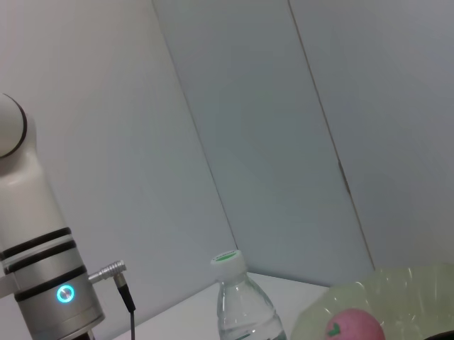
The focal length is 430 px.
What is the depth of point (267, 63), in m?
0.65
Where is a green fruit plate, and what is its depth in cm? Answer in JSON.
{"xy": [411, 290], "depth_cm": 52.1}
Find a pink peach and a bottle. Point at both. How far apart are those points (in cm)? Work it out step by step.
Pink peach: pixel (355, 328), depth ≈ 44.7 cm
Bottle: pixel (241, 308), depth ≈ 40.2 cm
Difference in the image plane ≈ 12.3 cm
Depth difference = 44.7 - 40.2 = 4.5 cm
Straight-line distance = sqrt(difference in the image plane^2 + depth difference^2) = sqrt(12.3^2 + 4.5^2) = 13.1 cm
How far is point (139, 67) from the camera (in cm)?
87.0
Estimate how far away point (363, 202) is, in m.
0.58
